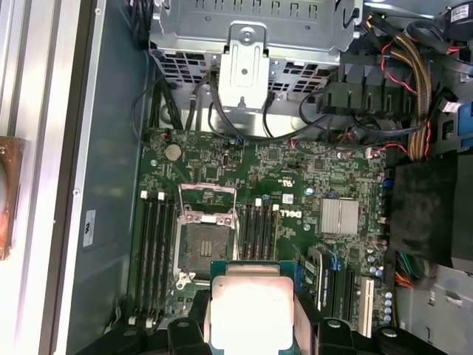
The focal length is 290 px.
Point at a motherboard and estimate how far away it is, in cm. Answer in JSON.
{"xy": [219, 199], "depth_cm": 36.2}
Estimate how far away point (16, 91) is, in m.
0.388
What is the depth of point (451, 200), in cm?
25.2
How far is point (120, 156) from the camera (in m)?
0.295
